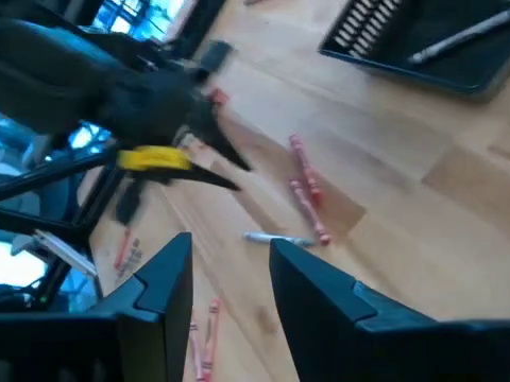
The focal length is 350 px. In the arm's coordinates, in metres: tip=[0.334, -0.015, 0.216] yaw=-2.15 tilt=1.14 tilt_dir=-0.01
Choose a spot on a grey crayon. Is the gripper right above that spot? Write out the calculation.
Grey crayon: pixel (490, 21)
Where the gripper would land: (469, 320)
Error right in the image ≈ 0.086 m
Error up in the image ≈ 0.213 m
Image right, in the arm's axes = (cos(yaw), sin(yaw)) = (cos(-2.15), sin(-2.15)) = (-0.547, -0.837)
Image up, in the arm's axes = (-sin(yaw), cos(yaw)) = (0.837, -0.547)
Move = error right × image right + error up × image up = 0.086 × (-0.547, -0.837) + 0.213 × (0.837, -0.547) = (0.131, -0.188) m
New position = tip + move = (0.334, -0.015) + (0.131, -0.188) = (0.465, -0.203) m
Length of the move = √(0.131² + (-0.188)²) = 0.229 m
Lined up (within 0.02 m)? 0.229 ≥ 0.02, so no
